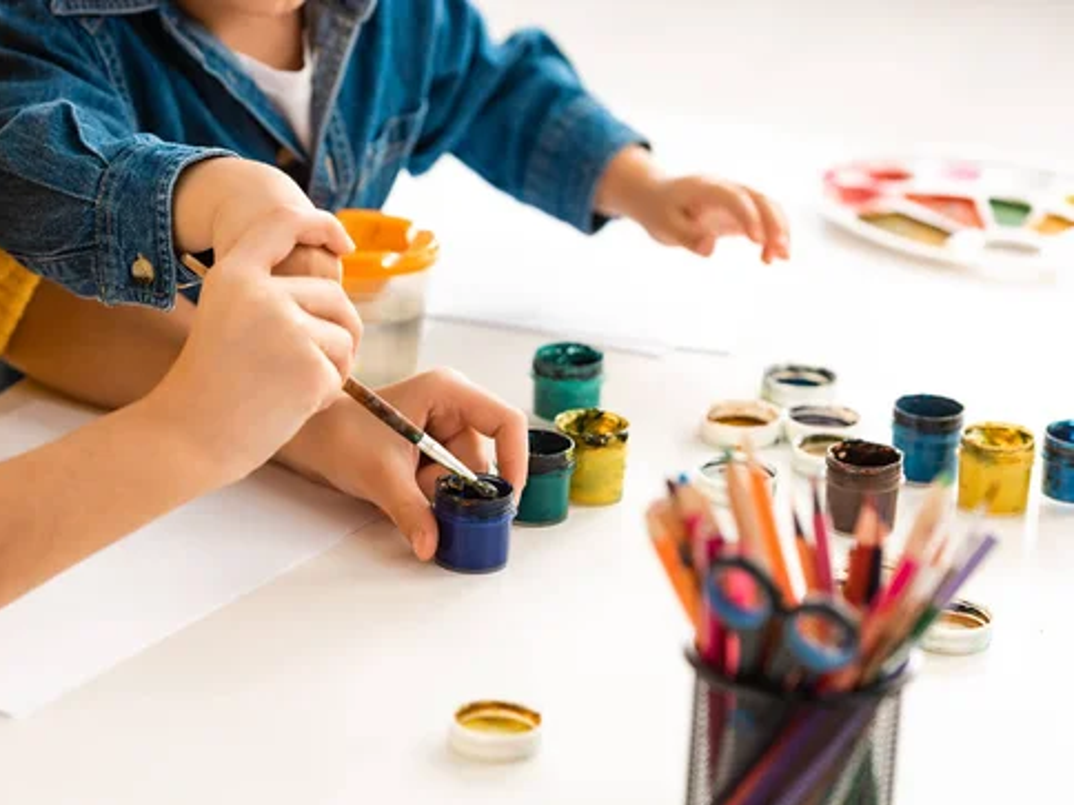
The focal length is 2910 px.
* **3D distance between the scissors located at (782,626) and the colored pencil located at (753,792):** 0.07 m
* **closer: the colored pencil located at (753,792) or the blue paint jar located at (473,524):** the colored pencil
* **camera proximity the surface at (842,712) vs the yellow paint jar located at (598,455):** the surface at (842,712)
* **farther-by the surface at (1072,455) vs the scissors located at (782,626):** 0.36 m
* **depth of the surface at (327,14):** 1.61 m
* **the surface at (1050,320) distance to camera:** 1.62 m
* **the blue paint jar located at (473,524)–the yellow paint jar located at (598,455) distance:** 0.10 m
